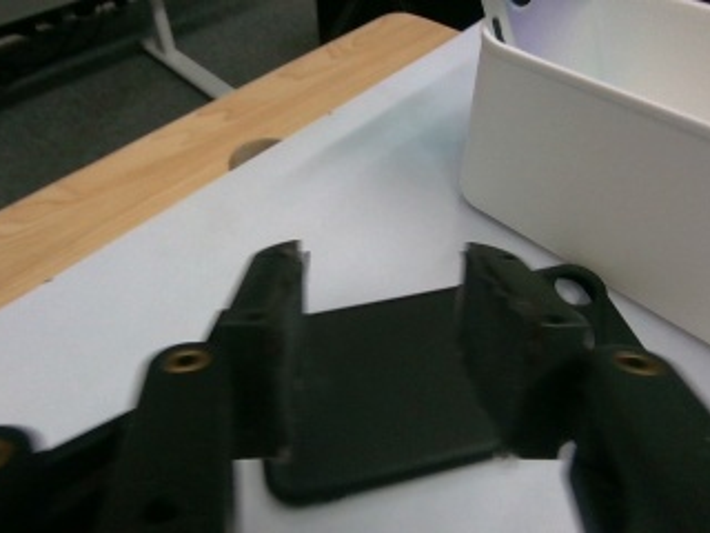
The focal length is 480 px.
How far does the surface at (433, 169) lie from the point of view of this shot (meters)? ~0.291 meters
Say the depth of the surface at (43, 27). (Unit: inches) ~64.1 inches
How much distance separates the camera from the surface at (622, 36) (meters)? ~0.248 meters
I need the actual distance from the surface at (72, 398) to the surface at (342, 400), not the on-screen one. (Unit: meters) ~0.113 meters
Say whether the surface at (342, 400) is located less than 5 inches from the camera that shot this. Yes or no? no
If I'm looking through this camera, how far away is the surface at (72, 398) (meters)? ~0.194 meters
